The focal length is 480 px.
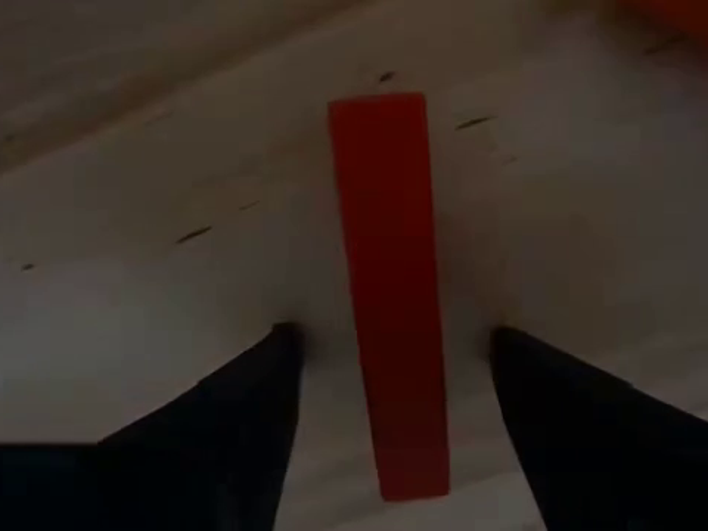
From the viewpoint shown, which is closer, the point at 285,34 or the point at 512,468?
the point at 285,34

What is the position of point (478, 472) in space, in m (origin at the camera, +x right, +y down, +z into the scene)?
(0.032, 0.053, 0.121)

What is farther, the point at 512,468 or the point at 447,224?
the point at 512,468

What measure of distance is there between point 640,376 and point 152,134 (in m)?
0.121

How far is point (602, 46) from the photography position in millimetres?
89

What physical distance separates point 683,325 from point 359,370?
0.075 metres

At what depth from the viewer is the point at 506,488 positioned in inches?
4.82

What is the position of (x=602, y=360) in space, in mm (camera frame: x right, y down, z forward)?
(58, 22, 110)

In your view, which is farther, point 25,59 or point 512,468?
point 512,468

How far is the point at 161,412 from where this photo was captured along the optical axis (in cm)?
6.6

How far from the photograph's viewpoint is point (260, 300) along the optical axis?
105mm

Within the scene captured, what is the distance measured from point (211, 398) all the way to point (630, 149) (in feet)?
0.298

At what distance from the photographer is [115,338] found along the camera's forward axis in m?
0.108

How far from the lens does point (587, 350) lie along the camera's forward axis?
10.9cm

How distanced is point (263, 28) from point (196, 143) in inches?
0.99

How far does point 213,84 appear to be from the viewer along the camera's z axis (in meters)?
0.091

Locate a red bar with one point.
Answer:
(388,280)

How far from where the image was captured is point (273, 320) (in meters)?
0.107
